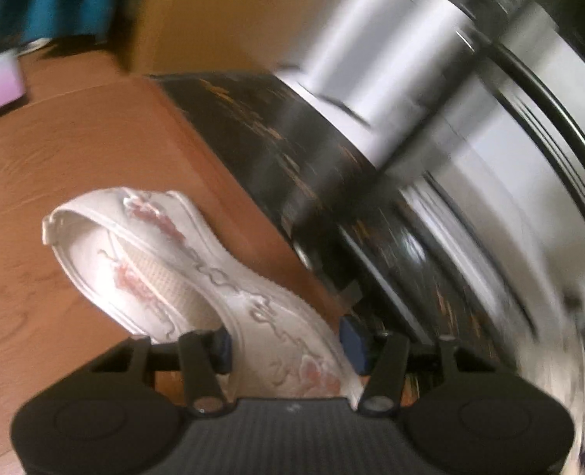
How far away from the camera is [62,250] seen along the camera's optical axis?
13.9cm

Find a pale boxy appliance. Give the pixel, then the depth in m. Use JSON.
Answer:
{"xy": [386, 84], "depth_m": 0.521}

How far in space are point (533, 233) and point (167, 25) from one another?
5.450ft

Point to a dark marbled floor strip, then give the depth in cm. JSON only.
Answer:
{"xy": [274, 131], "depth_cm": 42.0}

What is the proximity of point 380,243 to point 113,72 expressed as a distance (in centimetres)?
49.6

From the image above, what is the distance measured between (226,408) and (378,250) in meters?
0.336

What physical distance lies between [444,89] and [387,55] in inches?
17.11

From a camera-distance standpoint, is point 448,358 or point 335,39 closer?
point 448,358

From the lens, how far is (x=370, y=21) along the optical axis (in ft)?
1.427

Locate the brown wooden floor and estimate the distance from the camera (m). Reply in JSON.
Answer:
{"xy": [56, 150], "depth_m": 0.228}

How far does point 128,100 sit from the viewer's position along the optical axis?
32.0cm

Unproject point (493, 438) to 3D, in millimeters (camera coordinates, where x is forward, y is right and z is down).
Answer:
(37, 42, 41)

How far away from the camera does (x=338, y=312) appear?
278 millimetres

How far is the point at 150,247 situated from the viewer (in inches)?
5.44

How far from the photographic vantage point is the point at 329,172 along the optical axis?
0.420 metres

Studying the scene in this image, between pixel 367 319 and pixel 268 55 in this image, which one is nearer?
pixel 367 319

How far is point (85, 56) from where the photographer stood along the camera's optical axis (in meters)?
0.341

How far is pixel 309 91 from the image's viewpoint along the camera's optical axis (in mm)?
586

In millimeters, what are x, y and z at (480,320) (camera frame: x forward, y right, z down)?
(397, 319, 137)

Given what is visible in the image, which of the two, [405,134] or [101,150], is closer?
[405,134]
